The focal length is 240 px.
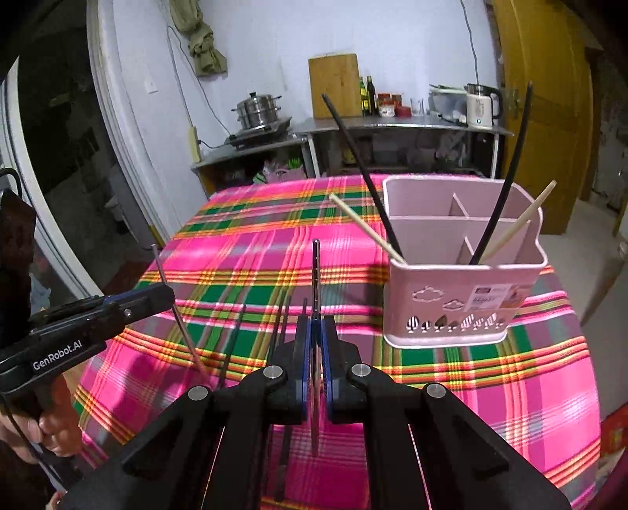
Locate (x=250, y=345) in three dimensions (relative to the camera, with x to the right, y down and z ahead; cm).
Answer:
(-7.3, 9.6, 26.6)

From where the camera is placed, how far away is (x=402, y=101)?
1210 millimetres

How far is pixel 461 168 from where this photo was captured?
1253 millimetres

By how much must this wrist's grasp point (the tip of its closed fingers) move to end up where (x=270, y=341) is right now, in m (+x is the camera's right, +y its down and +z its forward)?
(-0.049, 0.052, 0.135)

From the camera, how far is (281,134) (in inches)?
48.22

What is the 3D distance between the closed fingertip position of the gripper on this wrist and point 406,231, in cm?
11.9

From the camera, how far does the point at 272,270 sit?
1.177 feet

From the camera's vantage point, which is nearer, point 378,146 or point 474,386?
point 474,386

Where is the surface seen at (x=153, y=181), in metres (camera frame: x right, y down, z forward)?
(-0.870, -0.447, 1.054)

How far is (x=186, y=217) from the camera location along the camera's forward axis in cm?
131.9

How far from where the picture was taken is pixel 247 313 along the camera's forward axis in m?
0.304

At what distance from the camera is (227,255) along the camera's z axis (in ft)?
1.356

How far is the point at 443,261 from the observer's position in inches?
8.06

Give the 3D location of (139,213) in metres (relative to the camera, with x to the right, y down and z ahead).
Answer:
(-1.364, -0.399, 1.517)

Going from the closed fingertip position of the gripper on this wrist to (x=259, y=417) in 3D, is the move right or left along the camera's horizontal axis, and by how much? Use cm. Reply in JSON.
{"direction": "left", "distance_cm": 1.7}

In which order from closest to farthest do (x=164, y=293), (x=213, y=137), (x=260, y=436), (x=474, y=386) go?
(x=260, y=436) → (x=164, y=293) → (x=474, y=386) → (x=213, y=137)

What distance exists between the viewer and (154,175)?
3.407 ft

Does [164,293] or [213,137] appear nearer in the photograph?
[164,293]

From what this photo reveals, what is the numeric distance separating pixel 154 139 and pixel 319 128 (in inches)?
35.32

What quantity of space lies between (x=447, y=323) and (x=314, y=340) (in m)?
0.154

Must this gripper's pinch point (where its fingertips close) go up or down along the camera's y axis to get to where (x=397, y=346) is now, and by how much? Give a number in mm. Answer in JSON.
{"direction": "down", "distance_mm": 49}

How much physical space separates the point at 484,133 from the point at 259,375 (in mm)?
1709

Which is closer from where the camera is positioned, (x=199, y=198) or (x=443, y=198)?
(x=443, y=198)

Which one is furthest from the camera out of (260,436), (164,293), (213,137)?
(213,137)

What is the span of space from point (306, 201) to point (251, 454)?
0.505 metres

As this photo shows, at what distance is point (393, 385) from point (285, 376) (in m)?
0.037

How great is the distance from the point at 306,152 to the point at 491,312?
3.894 feet
